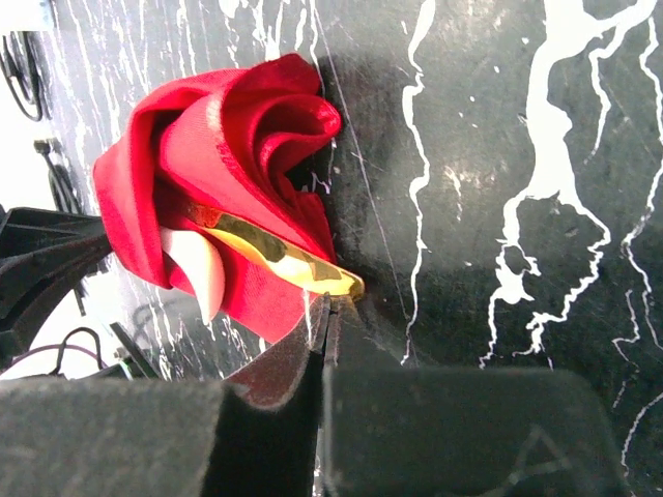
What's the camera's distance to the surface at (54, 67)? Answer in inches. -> about 16.8 in
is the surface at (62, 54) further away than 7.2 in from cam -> yes
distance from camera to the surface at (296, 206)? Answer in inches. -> about 6.0 in
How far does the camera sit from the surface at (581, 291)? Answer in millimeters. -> about 95 mm
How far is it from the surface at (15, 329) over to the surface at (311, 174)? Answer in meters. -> about 0.217 m
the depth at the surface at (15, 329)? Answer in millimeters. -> about 266 mm
